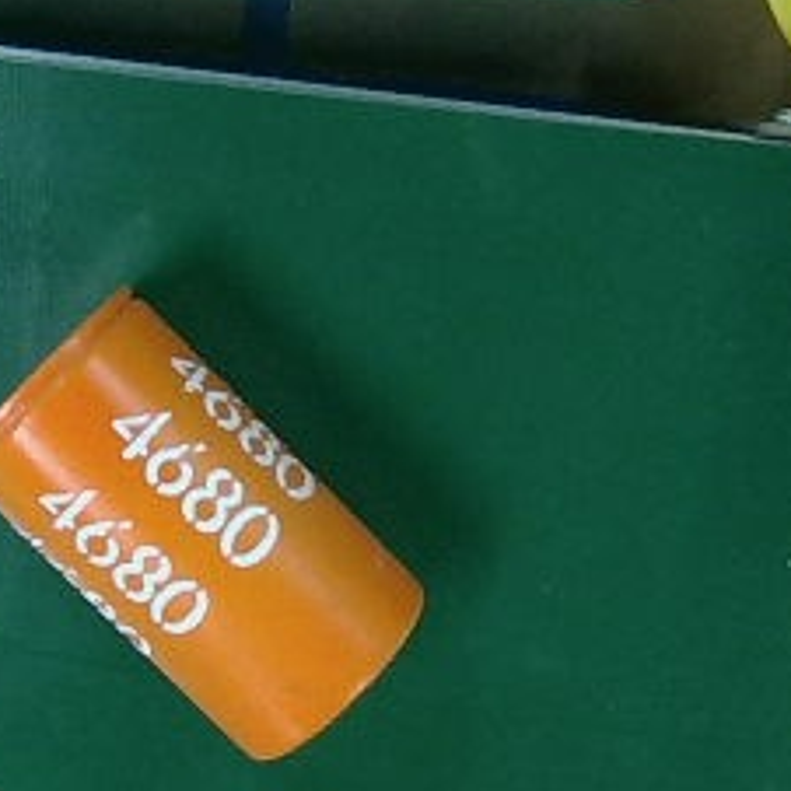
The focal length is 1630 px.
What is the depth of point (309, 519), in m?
0.293
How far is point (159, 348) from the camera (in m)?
0.295
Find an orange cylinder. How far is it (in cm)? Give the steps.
Position in the image: (131, 463)
Endpoints: (38, 372), (360, 694)
Span in the image = sqrt((360 - 38)^2 + (694 - 372)^2) = 455 px
Physical span ≈ 8.2 cm
Depth = focal length * physical span / span in the image = 1630 * 8.2 / 455 = 29.4 cm
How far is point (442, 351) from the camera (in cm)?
31.1
